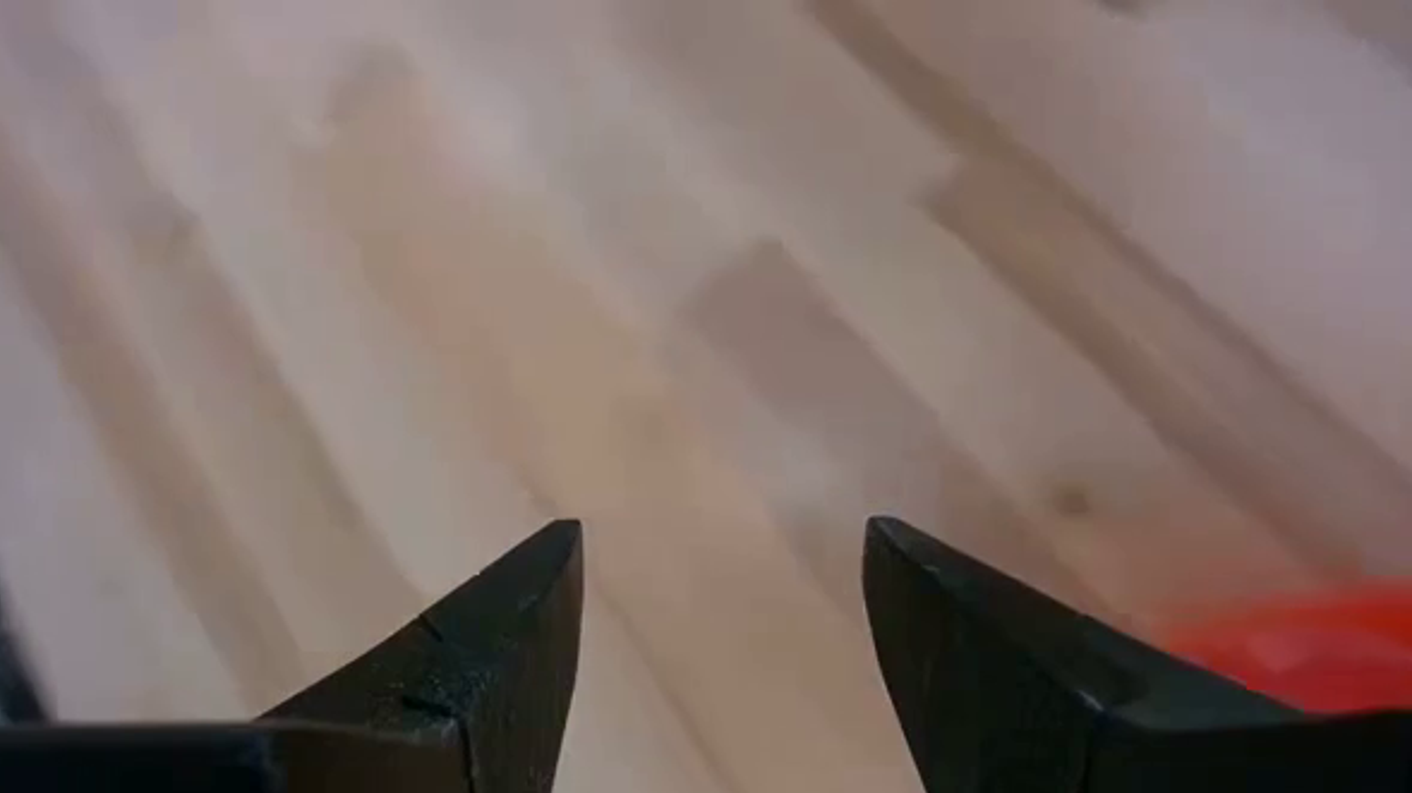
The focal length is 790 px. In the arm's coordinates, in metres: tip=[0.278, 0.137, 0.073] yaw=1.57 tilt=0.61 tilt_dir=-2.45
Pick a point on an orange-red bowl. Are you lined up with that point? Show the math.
Orange-red bowl: pixel (1319, 648)
Going straight down, the gripper lands at: (855, 540)
Error right in the image ≈ 0.090 m
Error up in the image ≈ -0.020 m
Image right, in the arm's axes = (cos(yaw), sin(yaw)) = (cos(1.57), sin(1.57)) = (0.001, 1.000)
Image up, in the arm's axes = (-sin(yaw), cos(yaw)) = (-1.000, 0.001)
Move = error right · image right + error up · image up = 0.090 · (0.001, 1.000) + (-0.020) · (-1.000, 0.001) = (0.020, 0.090) m
Target = tip + move = (0.278, 0.137) + (0.020, 0.090) = (0.298, 0.227) m
Distance to move = √(0.020² + 0.090²) = 0.092 m
Lined up (within 0.02 m)? 0.092 ≥ 0.02, so no
